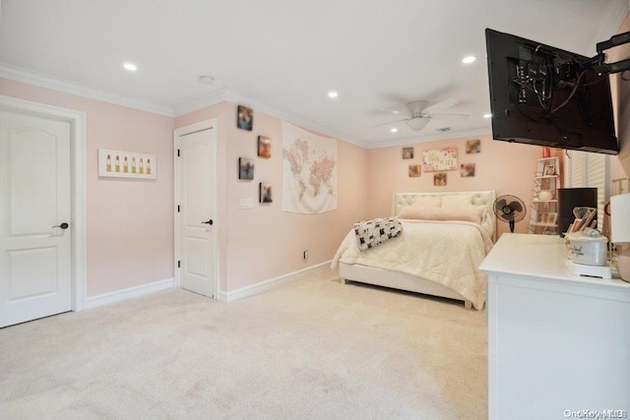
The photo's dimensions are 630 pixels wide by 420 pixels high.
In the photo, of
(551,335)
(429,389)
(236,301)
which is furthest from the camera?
(236,301)

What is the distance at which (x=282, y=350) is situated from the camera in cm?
221

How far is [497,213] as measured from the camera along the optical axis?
443cm

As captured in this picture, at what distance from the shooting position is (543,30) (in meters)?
2.09

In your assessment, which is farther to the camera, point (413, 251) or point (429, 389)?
point (413, 251)

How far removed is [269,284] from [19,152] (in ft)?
9.24

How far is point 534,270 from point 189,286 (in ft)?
11.8

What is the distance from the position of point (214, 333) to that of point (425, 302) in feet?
7.28

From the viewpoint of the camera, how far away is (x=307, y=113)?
4.08m

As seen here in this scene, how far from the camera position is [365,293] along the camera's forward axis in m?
3.55

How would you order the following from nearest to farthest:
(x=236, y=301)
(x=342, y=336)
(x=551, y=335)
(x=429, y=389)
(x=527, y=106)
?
(x=551, y=335), (x=527, y=106), (x=429, y=389), (x=342, y=336), (x=236, y=301)

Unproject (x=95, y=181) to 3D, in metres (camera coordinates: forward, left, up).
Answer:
(3.12, 2.34, 0.31)

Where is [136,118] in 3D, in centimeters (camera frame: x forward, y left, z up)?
(343, 210, 107)

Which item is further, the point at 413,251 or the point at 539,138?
the point at 413,251

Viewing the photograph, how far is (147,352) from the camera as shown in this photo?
2184 millimetres

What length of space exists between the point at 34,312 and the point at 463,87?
4.86 meters

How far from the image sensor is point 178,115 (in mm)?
3748

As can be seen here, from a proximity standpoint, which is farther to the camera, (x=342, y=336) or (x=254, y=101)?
(x=254, y=101)

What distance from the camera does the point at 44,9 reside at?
1.83 metres

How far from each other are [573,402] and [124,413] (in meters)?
2.11

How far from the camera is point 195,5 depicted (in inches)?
71.5

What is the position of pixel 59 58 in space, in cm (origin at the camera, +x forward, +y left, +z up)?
(244, 213, 127)

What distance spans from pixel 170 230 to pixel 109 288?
0.91 m
